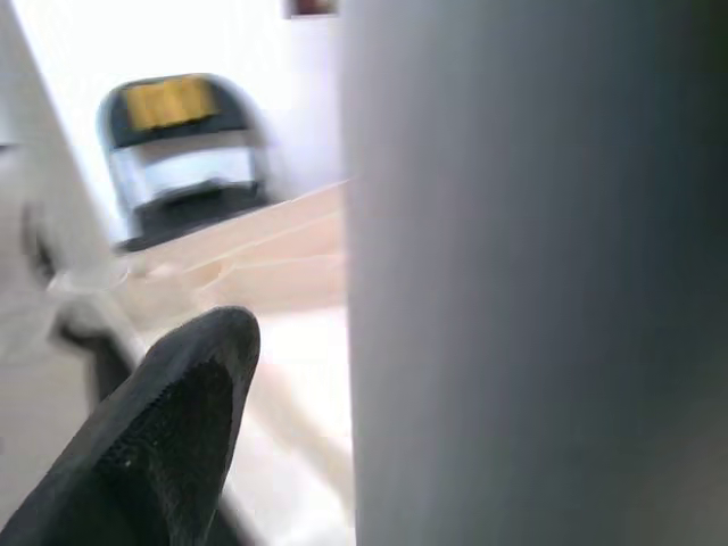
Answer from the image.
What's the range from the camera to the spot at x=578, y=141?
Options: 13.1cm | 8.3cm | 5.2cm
8.3cm
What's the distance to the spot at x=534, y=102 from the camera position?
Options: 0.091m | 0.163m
0.091m
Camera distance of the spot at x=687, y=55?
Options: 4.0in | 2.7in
2.7in
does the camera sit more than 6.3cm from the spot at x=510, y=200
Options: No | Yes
Yes
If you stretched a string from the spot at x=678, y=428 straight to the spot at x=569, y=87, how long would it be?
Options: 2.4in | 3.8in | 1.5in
2.4in
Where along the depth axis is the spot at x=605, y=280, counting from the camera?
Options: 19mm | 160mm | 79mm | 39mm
79mm
